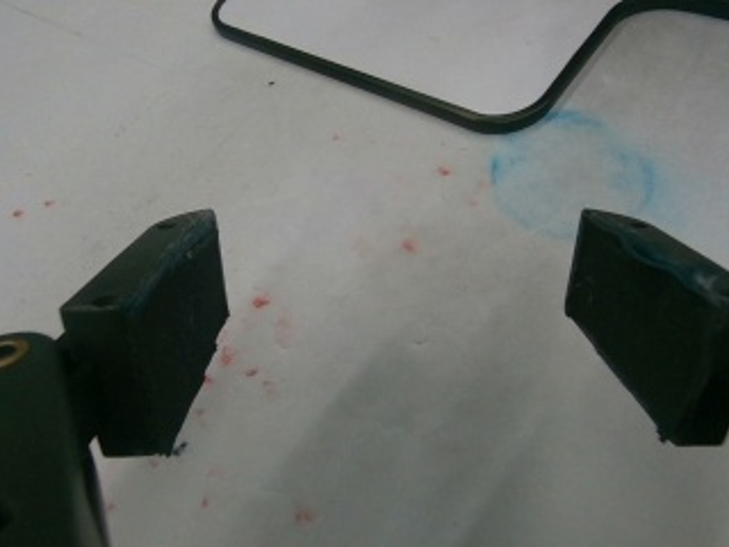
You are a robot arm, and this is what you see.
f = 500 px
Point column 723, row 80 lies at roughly 15.0cm from the camera.
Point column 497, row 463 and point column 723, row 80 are 13.7cm apart.
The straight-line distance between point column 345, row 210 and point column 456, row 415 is 7.1cm.
